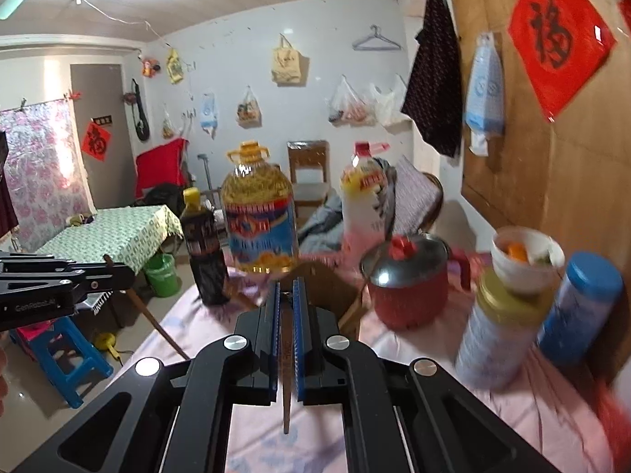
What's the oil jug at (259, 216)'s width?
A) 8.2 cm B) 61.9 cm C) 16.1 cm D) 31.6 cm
C) 16.1 cm
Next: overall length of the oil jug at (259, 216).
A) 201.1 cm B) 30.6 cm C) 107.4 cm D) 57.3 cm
B) 30.6 cm
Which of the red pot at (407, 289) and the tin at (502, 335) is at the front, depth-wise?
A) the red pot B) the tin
B) the tin
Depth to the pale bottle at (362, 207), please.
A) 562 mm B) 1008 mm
A) 562 mm
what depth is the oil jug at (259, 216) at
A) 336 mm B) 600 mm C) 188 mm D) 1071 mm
B) 600 mm
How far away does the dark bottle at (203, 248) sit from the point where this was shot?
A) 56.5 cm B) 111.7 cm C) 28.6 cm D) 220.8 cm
A) 56.5 cm
